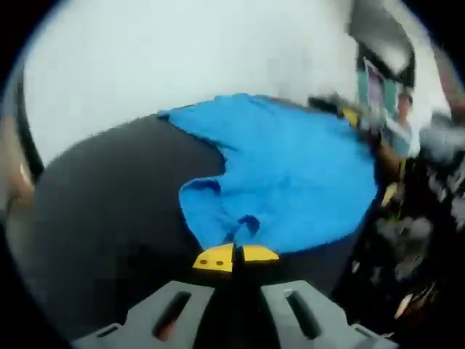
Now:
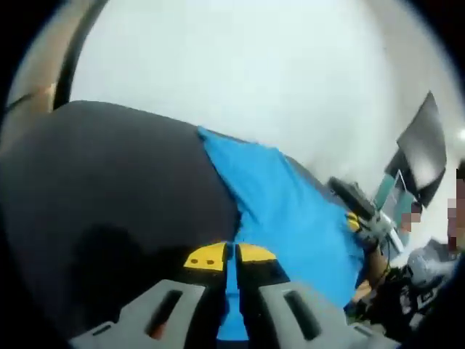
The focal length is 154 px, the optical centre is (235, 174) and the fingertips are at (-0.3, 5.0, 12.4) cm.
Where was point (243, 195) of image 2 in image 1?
[222, 140]
